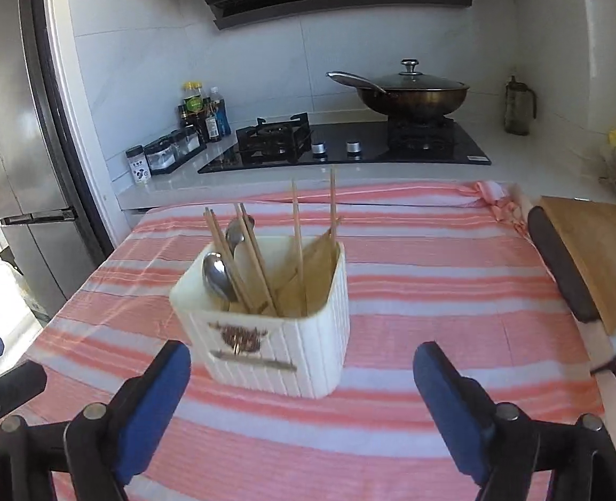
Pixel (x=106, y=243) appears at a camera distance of 0.856 m.
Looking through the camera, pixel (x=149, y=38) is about 0.865 m away.
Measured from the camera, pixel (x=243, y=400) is 0.329 m away.
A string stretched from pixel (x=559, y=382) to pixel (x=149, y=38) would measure 1.350 m.
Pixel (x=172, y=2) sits 0.925 m from the camera.
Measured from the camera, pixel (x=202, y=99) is 1.101 m away.
